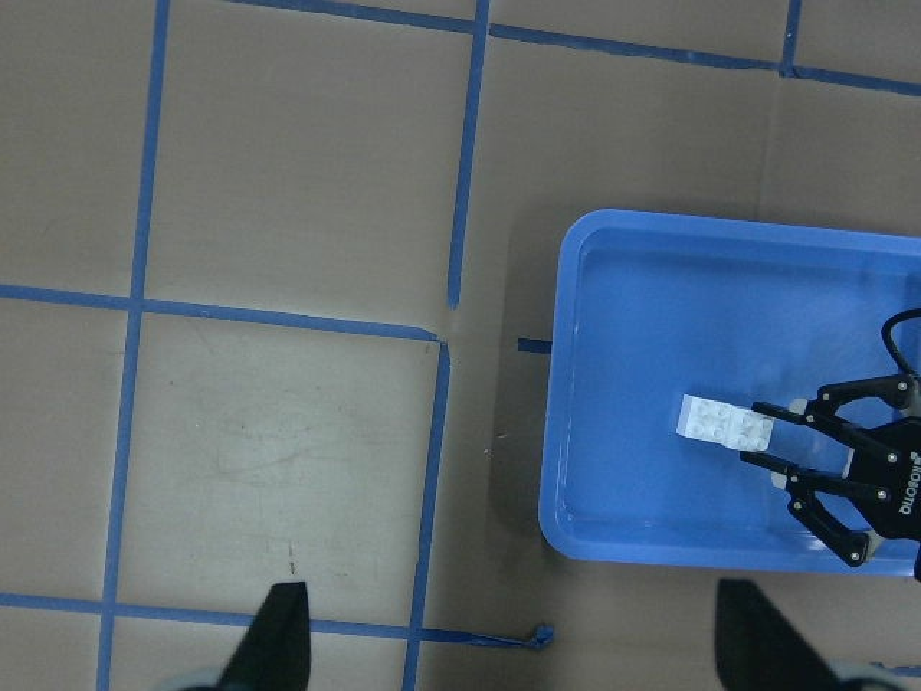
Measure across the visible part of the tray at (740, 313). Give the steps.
Physical size ≈ 26.5 cm
Edges: (725, 566), (747, 222)
Size in the image = √((747 − 725)² + (566 − 222)²) = 345 px
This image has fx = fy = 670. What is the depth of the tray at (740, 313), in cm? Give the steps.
Distance = focal length × physical size / size in the image = 670 × 26.5 / 345 = 51.5 cm
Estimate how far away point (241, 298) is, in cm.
51.9
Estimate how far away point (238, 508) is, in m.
0.526
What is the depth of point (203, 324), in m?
0.518
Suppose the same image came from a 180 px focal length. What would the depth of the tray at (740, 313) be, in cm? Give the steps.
Distance = focal length × physical size / size in the image = 180 × 26.5 / 345 = 13.8 cm
